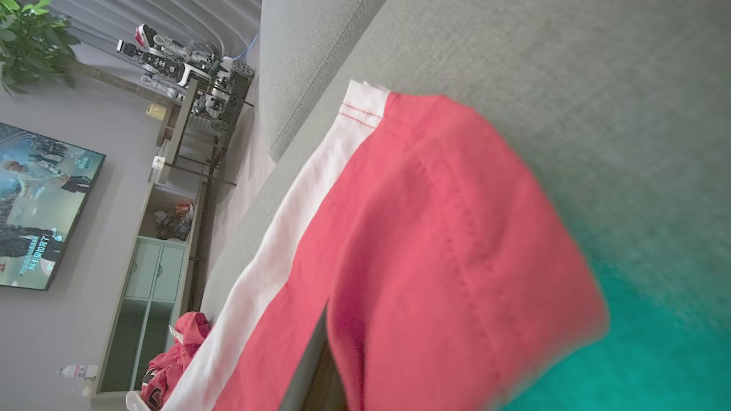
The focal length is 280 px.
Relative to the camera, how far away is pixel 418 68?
162mm

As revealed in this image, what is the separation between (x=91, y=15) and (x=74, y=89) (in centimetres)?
85.5

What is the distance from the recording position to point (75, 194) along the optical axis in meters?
1.957

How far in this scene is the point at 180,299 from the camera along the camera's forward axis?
1.868 m

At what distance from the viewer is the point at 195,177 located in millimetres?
2330

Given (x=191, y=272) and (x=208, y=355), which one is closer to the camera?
(x=208, y=355)

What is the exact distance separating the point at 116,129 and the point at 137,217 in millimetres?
907

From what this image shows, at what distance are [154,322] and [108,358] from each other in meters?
0.288

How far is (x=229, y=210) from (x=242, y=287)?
81.42 inches

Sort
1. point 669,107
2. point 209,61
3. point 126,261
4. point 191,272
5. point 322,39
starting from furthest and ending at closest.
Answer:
point 209,61
point 191,272
point 126,261
point 322,39
point 669,107

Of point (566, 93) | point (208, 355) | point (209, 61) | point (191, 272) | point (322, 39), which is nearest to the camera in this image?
point (566, 93)

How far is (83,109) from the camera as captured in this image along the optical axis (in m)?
2.348

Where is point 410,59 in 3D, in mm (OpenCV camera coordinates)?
(27, -89, 171)

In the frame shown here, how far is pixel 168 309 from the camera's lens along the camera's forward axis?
184.7 centimetres

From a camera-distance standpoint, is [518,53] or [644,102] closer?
[644,102]

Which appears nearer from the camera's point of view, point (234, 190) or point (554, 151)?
point (554, 151)

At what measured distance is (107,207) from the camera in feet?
6.937

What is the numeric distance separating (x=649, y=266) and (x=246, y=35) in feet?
12.327

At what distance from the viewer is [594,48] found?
91 mm

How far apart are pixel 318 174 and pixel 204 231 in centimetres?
275.4

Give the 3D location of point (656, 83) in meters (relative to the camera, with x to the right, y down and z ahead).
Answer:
(0.081, -0.034, 0.076)

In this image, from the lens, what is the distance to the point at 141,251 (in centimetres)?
186.5

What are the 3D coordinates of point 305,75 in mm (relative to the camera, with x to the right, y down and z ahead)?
(-93, -202, 438)
